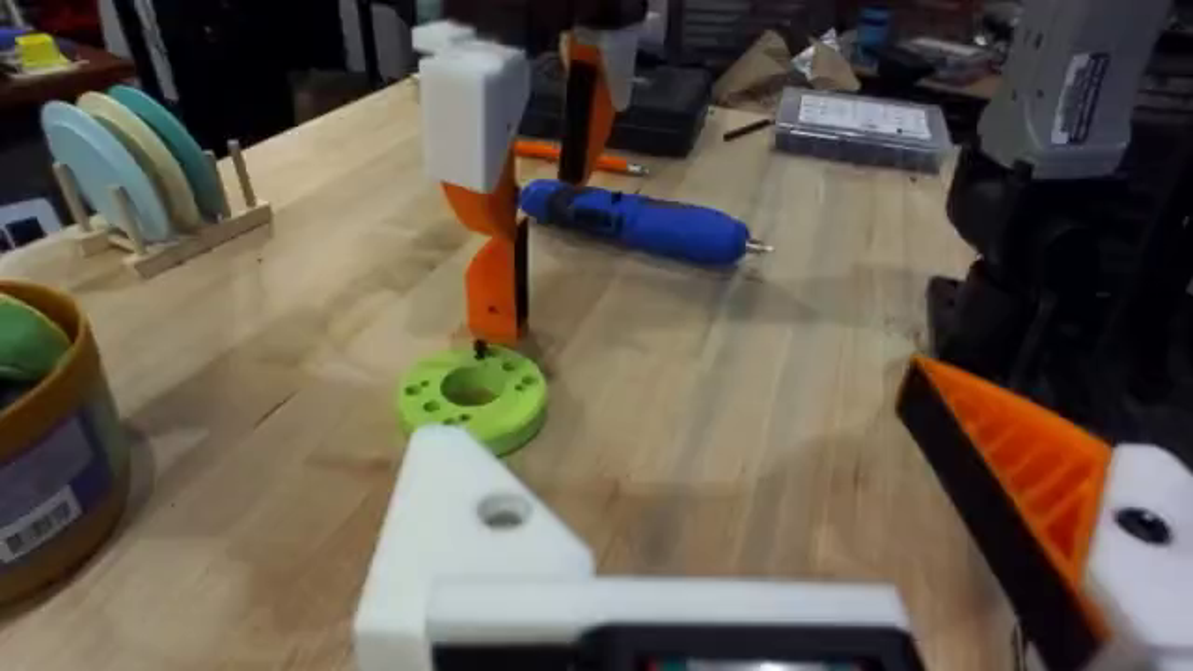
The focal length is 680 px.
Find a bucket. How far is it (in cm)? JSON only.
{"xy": [64, 448], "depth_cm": 28.4}
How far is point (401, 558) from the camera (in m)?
0.12
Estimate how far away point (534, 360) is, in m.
0.46
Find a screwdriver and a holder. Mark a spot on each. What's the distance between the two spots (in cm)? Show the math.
Screwdriver: at (694, 233), depth: about 55.0 cm
Holder: at (151, 260), depth: about 51.6 cm
Difference across the image: about 41.8 cm
Depth difference = 55.0 - 51.6 = 3.4 cm
Straight-line distance = sqrt(difference across the image^2 + depth difference^2) = sqrt(41.8^2 + 3.4^2) = 41.9 cm
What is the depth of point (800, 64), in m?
1.09
